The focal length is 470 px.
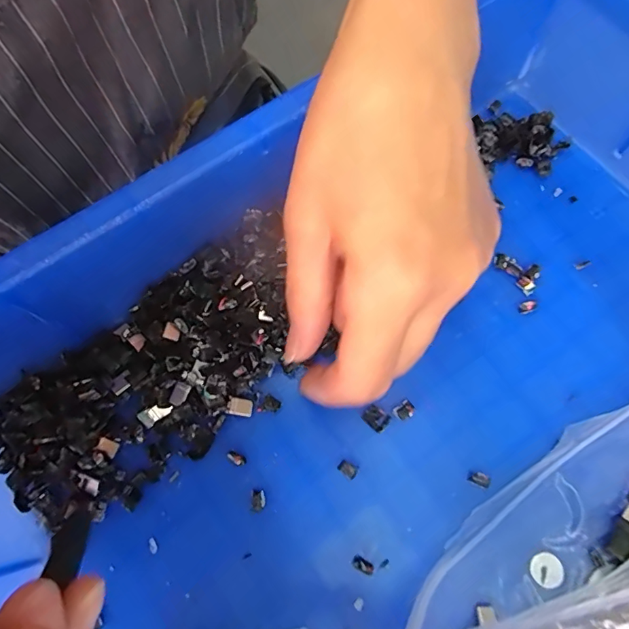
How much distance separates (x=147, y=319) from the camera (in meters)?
0.21

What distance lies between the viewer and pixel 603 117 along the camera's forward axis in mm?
245

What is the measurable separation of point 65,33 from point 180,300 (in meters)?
0.11

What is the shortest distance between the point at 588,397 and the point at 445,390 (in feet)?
0.21

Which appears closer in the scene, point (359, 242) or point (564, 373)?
point (359, 242)

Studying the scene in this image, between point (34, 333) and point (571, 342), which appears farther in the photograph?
point (571, 342)

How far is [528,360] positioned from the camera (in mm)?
223

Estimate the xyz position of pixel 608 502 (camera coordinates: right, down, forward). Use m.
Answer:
(0.125, 0.080, 0.199)

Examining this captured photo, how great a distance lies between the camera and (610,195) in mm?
252

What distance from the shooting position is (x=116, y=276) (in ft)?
0.65

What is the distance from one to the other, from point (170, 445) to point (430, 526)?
11.9cm

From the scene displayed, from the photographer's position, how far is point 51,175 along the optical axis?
0.21 metres

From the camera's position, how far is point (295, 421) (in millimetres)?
218

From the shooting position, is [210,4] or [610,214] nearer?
[210,4]

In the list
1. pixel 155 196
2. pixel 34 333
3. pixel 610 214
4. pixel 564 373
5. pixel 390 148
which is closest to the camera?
pixel 390 148

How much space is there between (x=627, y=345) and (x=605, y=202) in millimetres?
80

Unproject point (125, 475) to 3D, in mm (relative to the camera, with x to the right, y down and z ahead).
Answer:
(-84, 71, 208)

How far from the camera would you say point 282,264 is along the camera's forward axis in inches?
8.34

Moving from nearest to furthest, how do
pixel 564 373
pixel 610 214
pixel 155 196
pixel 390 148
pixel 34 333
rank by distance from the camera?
pixel 390 148, pixel 155 196, pixel 34 333, pixel 564 373, pixel 610 214

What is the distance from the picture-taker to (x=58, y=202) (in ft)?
0.73

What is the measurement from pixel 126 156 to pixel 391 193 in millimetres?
151

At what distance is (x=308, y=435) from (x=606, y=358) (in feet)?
0.47

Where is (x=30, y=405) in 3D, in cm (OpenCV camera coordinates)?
(-12.5, 4.0, 20.7)
